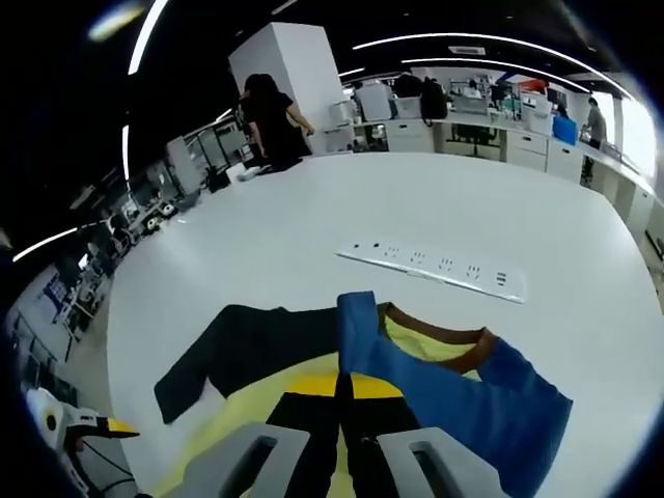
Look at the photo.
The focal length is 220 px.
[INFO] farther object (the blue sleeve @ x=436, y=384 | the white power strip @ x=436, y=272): the white power strip
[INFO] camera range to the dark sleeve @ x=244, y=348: 10.3 inches
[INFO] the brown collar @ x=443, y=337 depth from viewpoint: 8.4 inches
